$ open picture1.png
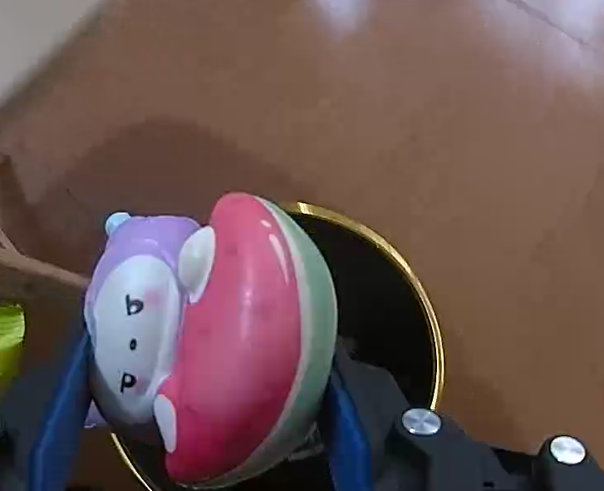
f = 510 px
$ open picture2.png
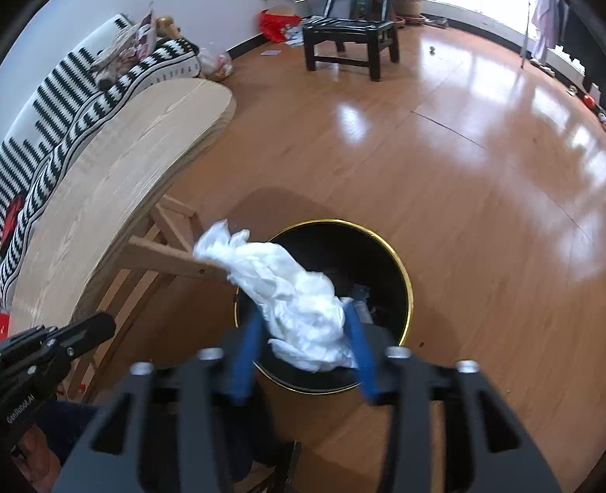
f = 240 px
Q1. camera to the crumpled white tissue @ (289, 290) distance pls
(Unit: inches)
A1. Roughly 4.5 inches.

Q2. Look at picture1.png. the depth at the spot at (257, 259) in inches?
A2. The spot at (257, 259) sits about 3.9 inches away.

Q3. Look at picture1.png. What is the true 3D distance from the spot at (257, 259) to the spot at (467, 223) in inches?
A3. Looks like 25.0 inches.

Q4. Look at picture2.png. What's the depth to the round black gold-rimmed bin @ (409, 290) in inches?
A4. The depth is 11.7 inches.

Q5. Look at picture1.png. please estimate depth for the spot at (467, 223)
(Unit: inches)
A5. About 27.0 inches.

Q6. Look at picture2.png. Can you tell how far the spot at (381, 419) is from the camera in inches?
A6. 17.0 inches, roughly.

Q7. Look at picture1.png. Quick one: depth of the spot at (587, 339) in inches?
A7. Its depth is about 24.2 inches.

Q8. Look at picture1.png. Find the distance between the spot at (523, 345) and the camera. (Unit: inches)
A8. Close to 24.3 inches.

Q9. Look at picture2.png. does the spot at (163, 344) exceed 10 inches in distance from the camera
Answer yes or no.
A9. yes

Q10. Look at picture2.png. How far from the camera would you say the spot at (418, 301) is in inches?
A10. Somewhere near 20.9 inches.

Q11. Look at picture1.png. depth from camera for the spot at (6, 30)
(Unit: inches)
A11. The camera is 9.4 inches from the spot at (6, 30).

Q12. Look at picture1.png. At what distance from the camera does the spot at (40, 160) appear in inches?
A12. I'd say 29.3 inches.

